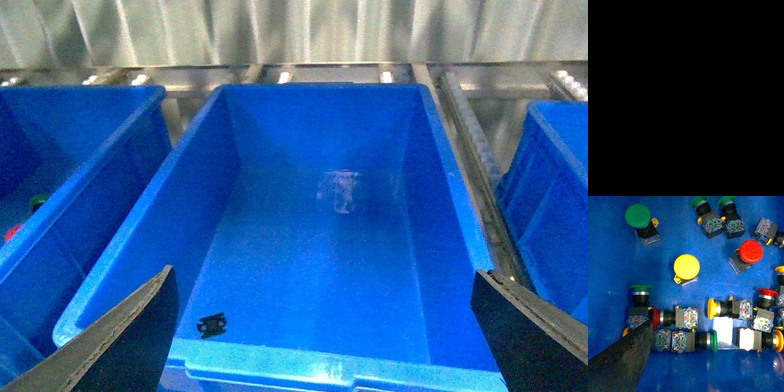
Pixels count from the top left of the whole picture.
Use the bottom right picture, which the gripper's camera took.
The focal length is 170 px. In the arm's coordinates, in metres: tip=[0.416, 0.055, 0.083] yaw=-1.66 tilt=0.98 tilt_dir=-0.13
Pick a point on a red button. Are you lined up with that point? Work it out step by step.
Red button: at (751, 251)
Going straight down, the gripper lands at: (703, 355)
Gap right in the picture ≈ 0.067 m
Gap up in the picture ≈ 0.147 m
Picture right, in the arm's axes = (cos(yaw), sin(yaw)) = (cos(-1.66), sin(-1.66)) = (-0.089, -0.996)
Picture up, in the arm's axes = (-sin(yaw), cos(yaw)) = (0.996, -0.089)
Move = gap right × picture right + gap up × picture up = 0.067 × (-0.089, -0.996) + 0.147 × (0.996, -0.089) = (0.140, -0.080) m
Target = tip + move = (0.416, 0.055) + (0.140, -0.080) = (0.556, -0.025) m
Length of the move = √(0.140² + (-0.080)²) = 0.161 m
Lined up (within 0.02 m)? 0.161 ≥ 0.02, so no
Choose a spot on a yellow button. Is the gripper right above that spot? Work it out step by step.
Yellow button: at (686, 265)
Going straight down, the gripper lands at: (703, 355)
Gap right in the picture ≈ -0.031 m
Gap up in the picture ≈ 0.119 m
Picture right, in the arm's axes = (cos(yaw), sin(yaw)) = (cos(-1.66), sin(-1.66)) = (-0.089, -0.996)
Picture up, in the arm's axes = (-sin(yaw), cos(yaw)) = (0.996, -0.089)
Move = gap right × picture right + gap up × picture up = -0.031 × (-0.089, -0.996) + 0.119 × (0.996, -0.089) = (0.121, 0.020) m
Target = tip + move = (0.416, 0.055) + (0.121, 0.020) = (0.537, 0.075) m
Length of the move = √(0.121² + 0.020²) = 0.123 m
Lined up (within 0.02 m)? 0.123 ≥ 0.02, so no
